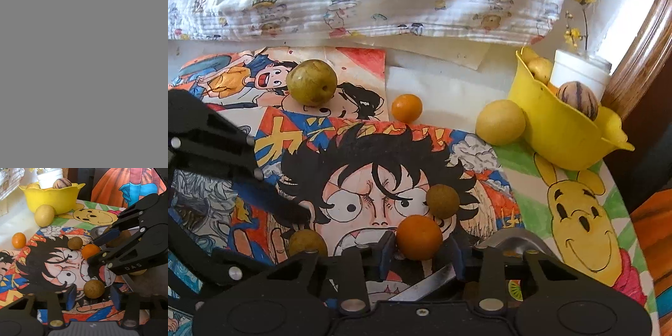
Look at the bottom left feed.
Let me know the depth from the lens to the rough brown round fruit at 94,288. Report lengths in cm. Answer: About 15.7 cm
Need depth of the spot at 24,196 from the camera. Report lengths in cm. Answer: About 40.2 cm
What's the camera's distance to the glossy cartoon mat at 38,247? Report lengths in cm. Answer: About 24.7 cm
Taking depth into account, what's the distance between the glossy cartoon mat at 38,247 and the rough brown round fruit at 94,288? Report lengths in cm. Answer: About 15.2 cm
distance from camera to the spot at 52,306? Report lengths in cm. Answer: About 7.6 cm
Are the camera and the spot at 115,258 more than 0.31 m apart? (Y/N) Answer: N
